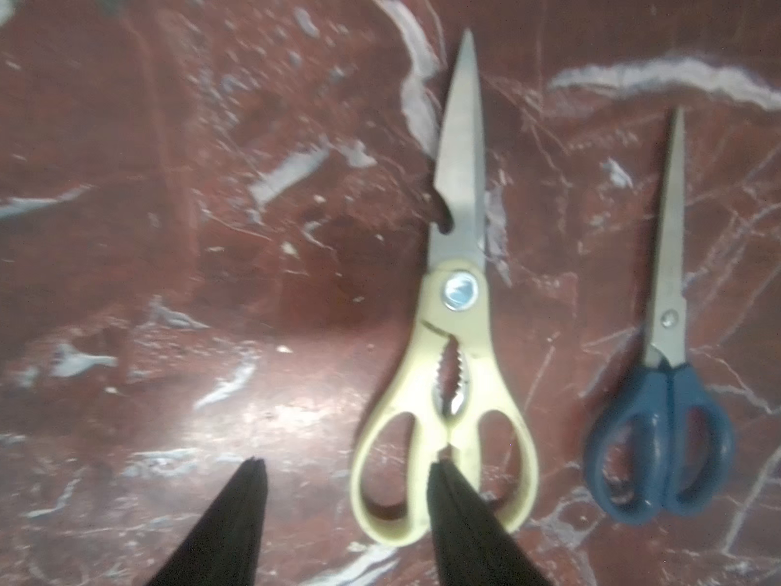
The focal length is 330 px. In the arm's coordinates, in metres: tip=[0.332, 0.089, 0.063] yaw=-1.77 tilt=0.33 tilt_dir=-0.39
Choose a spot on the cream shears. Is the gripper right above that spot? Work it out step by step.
Cream shears: pixel (448, 356)
Where the gripper would land: (339, 394)
Offset right in the image: about 0.049 m
Offset up in the image: about 0.016 m
Image right, in the arm's axes = (cos(yaw), sin(yaw)) = (cos(-1.77), sin(-1.77)) = (-0.198, -0.980)
Image up, in the arm's axes = (-sin(yaw), cos(yaw)) = (0.980, -0.198)
Move = offset right * image right + offset up * image up = 0.049 * (-0.198, -0.980) + 0.016 * (0.980, -0.198) = (0.006, -0.051) m
Goal = tip + move = (0.332, 0.089) + (0.006, -0.051) = (0.338, 0.038) m
Length of the move = sqrt(0.006^2 + (-0.051)^2) = 0.051 m
Lined up (within 0.02 m)? 0.051 >= 0.02, so no
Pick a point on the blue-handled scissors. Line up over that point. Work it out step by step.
Blue-handled scissors: pixel (665, 405)
Where the gripper would land: (339, 394)
Offset right in the image: about 0.142 m
Offset up in the image: about -0.003 m
Image right, in the arm's axes = (cos(yaw), sin(yaw)) = (cos(-1.77), sin(-1.77)) = (-0.198, -0.980)
Image up, in the arm's axes = (-sin(yaw), cos(yaw)) = (0.980, -0.198)
Move = offset right * image right + offset up * image up = 0.142 * (-0.198, -0.980) + (-0.003) * (0.980, -0.198) = (-0.031, -0.139) m
Goal = tip + move = (0.332, 0.089) + (-0.031, -0.139) = (0.301, -0.050) m
Length of the move = sqrt((-0.031)^2 + (-0.139)^2) = 0.142 m
Lined up before the move (within 0.02 m)? 0.142 >= 0.02, so no
